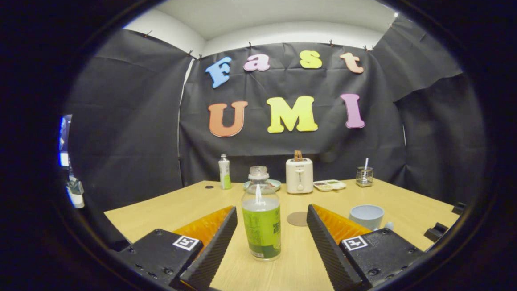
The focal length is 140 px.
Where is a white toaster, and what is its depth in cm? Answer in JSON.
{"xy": [299, 176], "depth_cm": 59.0}
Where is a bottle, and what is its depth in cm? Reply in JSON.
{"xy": [260, 214], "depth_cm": 17.4}
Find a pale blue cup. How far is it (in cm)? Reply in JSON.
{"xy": [366, 215], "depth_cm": 21.2}
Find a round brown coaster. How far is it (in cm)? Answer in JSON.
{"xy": [297, 219], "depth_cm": 35.2}
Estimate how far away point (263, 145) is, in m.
0.927
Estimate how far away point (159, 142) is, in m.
0.785
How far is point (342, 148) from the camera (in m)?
0.860
